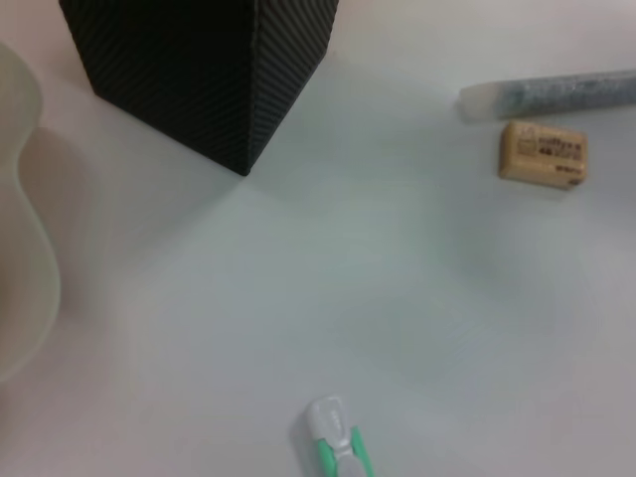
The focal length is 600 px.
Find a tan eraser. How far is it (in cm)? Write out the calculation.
Position in the image: (540, 154)
Edges: (502, 148), (586, 162)
Span in pixels = √((586 - 502)² + (162 - 148)²) = 85 px
Physical span ≈ 3.5 cm
Depth = focal length · physical span / span in pixels = 600 · 3.5 / 85 = 24.7 cm
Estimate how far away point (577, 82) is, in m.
0.27
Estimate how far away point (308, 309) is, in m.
0.23
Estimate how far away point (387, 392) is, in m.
0.23
